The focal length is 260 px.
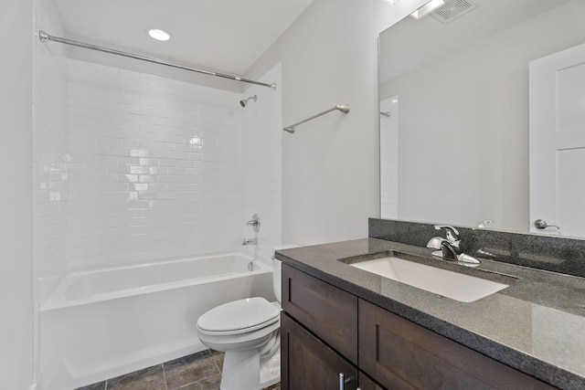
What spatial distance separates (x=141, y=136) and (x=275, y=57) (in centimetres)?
150

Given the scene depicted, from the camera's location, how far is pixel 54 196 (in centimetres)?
191

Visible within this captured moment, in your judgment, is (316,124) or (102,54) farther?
(102,54)

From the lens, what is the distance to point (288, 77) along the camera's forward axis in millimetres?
2191

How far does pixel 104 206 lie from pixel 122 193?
0.18 metres

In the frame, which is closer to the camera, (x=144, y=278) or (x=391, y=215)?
(x=391, y=215)

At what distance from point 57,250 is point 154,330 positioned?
3.10 ft

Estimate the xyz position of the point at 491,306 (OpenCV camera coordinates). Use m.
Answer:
(0.42, 0.23, 0.56)

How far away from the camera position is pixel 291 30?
2.15 metres

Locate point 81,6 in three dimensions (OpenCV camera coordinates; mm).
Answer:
(-1566, -1400, 1966)

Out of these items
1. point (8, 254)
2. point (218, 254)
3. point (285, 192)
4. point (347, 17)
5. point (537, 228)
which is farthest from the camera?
point (218, 254)

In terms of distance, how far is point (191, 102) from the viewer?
9.34 ft

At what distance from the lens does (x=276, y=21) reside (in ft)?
6.86

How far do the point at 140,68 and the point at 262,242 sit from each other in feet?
6.81

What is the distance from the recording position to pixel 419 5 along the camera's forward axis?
1235mm

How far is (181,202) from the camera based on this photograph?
9.16ft

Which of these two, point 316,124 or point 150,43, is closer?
point 316,124

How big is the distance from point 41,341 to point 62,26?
7.80 feet

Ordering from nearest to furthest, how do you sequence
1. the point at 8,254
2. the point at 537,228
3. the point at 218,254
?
the point at 537,228
the point at 8,254
the point at 218,254

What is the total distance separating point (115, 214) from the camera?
2.48 metres

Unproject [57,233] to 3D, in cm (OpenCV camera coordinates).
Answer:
(-176, 29, 197)

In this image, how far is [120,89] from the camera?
2.50 metres

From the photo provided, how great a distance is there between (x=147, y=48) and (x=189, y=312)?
2.46 m
